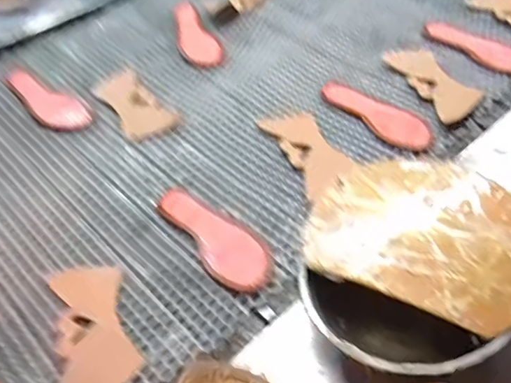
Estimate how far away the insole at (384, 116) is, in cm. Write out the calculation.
Edges: (321, 93), (433, 143)
True size ≈ 20.0 cm
Size in the image = √((433 - 321)² + (143 - 93)²) = 123 px
Focal length ≈ 490 px
Distance = focal length × true size / size in the image = 490 × 20.0 / 123 = 79.7 cm
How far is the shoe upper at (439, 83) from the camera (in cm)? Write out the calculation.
Edges: (388, 51), (470, 113)
True size ≈ 17.6 cm
Size in the image = √((470 - 388)² + (113 - 51)²) = 103 px
Distance = focal length × true size / size in the image = 490 × 17.6 / 103 = 83.7 cm
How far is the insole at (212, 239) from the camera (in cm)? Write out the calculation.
Edges: (168, 190), (265, 286)
True size ≈ 18.0 cm
Size in the image = √((265 - 168)² + (286 - 190)²) = 136 px
Distance = focal length × true size / size in the image = 490 × 18.0 / 136 = 64.9 cm
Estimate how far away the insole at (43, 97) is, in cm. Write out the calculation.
Edges: (5, 79), (91, 124)
True size ≈ 17.0 cm
Size in the image = √((91 - 5)² + (124 - 79)²) = 97 px
Distance = focal length × true size / size in the image = 490 × 17.0 / 97 = 85.9 cm
